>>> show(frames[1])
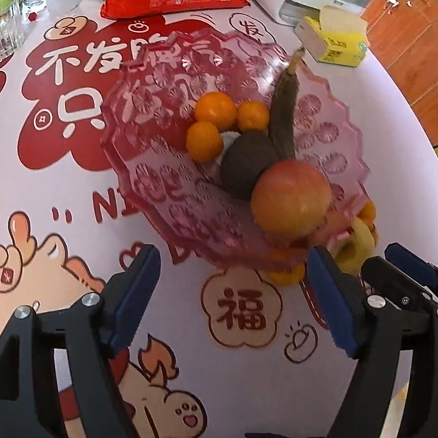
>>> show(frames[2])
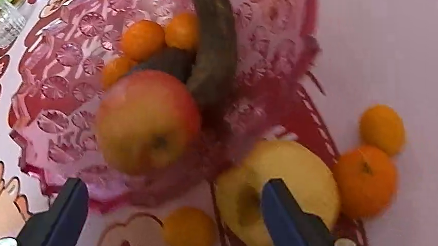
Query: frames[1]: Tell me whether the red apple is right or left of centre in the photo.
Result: right
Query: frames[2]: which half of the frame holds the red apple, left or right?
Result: left
